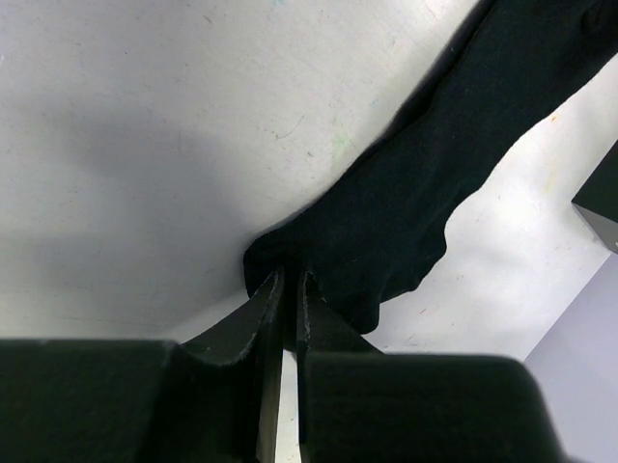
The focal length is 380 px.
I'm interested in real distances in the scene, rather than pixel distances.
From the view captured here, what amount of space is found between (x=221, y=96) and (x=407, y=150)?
8.2cm

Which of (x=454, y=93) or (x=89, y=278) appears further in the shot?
(x=454, y=93)

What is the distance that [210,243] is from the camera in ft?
0.433

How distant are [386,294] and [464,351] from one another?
240mm

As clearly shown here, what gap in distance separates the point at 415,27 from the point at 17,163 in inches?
5.07

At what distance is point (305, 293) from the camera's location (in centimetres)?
11.5

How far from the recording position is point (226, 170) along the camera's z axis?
0.395 ft

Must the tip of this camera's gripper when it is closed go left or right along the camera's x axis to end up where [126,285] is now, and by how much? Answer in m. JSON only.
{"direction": "left", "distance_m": 0.052}

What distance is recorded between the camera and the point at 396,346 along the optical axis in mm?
283

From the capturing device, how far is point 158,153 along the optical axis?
10.5 centimetres

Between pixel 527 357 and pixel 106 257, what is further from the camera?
pixel 527 357

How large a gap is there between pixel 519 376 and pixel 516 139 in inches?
8.09

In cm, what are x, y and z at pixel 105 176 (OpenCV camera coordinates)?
(-5.4, -1.5, 10.0)

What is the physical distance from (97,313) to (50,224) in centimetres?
3.6

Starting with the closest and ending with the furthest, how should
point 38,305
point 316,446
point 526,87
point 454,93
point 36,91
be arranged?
point 316,446
point 36,91
point 38,305
point 454,93
point 526,87

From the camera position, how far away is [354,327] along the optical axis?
0.205m

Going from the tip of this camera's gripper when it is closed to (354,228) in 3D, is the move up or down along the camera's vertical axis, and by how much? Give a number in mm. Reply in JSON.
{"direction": "up", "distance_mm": 20}

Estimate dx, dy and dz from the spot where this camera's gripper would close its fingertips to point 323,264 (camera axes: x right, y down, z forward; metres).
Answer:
(0.013, -0.004, 0.017)

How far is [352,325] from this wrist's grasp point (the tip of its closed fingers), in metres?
0.068

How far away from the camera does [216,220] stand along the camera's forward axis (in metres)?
0.128

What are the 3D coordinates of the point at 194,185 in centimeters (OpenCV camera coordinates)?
(-3.5, -1.5, 11.7)

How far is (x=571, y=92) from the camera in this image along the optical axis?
0.665 ft

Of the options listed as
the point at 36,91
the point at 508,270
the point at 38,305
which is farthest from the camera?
the point at 508,270

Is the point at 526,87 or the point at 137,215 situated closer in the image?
the point at 137,215

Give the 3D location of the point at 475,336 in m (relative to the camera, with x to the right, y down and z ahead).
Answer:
(0.175, 0.106, 0.391)

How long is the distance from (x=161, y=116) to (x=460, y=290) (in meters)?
0.263

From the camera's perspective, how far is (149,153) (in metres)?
0.104
